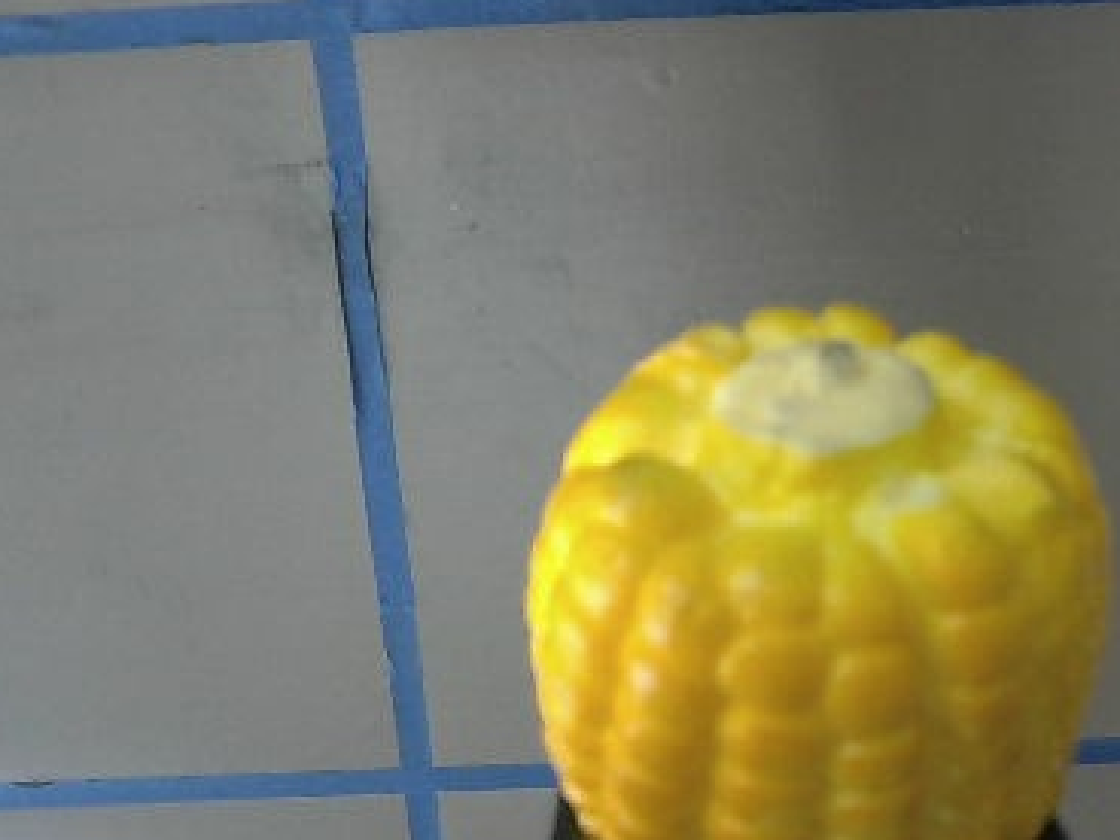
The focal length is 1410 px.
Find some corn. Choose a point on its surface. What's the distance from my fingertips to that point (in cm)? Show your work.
Where the fingertips would meet: at (783, 794), depth ≈ 16.0 cm
Corn: at (820, 585), depth ≈ 10.4 cm
Ahead = object depth - fingertip depth = 10.4 - 16.0 = -5.6 cm
Right of the fingertips ≈ -0.1 cm
Down from the fingertips ≈ -3.6 cm
Distance = √(ahead² + right² + down²) = √((-5.6)² + (-0.1)² + (-3.6)²) = 6.7 cm
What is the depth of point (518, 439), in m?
0.396
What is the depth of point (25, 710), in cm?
42.6
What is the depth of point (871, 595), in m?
0.104
